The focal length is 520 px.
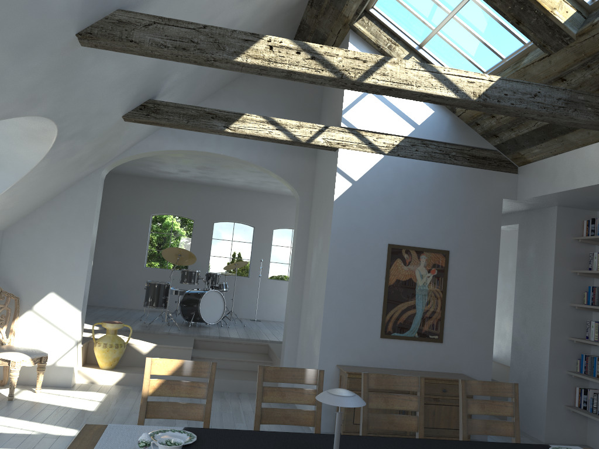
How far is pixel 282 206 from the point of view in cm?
1218

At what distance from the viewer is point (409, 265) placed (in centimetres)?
585

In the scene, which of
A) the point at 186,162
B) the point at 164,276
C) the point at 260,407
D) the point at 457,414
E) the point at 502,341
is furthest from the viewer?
the point at 164,276

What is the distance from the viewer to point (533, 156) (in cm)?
581

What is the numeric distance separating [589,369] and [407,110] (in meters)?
3.61

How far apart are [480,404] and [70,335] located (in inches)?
191

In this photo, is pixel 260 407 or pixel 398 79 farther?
pixel 398 79

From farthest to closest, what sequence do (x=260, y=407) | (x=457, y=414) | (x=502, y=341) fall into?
1. (x=502, y=341)
2. (x=457, y=414)
3. (x=260, y=407)

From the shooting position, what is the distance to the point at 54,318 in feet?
20.8

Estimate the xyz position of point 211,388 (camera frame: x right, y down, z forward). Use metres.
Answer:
(-0.58, 1.09, 3.44)

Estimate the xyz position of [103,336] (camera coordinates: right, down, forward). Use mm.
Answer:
(-2572, 1472, 6818)

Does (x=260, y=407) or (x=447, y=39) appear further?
(x=447, y=39)

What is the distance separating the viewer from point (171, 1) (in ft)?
12.9

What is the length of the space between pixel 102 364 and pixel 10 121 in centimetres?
347

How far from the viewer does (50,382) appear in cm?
627

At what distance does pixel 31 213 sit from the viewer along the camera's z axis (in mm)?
6380

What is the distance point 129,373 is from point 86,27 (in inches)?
182

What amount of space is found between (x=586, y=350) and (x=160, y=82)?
5723 mm

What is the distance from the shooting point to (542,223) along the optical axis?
6484mm

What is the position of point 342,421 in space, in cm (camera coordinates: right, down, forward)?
(44, 201, 529)

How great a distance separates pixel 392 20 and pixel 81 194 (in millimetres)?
4288

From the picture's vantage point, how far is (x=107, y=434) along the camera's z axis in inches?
105

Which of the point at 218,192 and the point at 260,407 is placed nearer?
the point at 260,407
